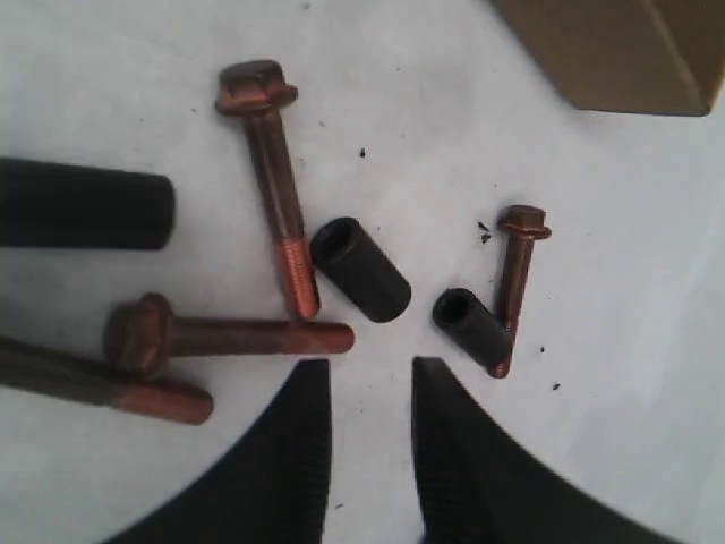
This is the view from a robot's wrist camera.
If a scanner read the photo column by column starting from the right, which would it reach first: the copper-coloured bolt at <522, 221> or the matte black cylindrical sleeve at <346, 254>? the copper-coloured bolt
A scan reads the image's pixels row by row starting from the top. Which does it reach first, the matte black cylindrical sleeve at <346, 254> or the copper bolt at <31, 368>? the matte black cylindrical sleeve
For a person standing opposite the camera and facing it, which side of the copper-coloured bolt at <522, 221> is the copper bolt at <31, 368> on from their point of view, right or left? right
If a reach ended at the matte black cylindrical sleeve at <346, 254> instead of the copper bolt at <31, 368>, which way must the arm go to fix it, left or right? left
With only the camera's flash as light, would the copper bolt at <31, 368> receive more flash light than the copper-coloured bolt at <522, 221>? yes
Compared with the copper bolt at <31, 368>, does the copper-coloured bolt at <522, 221> have more room between it and the photo's top edge? no
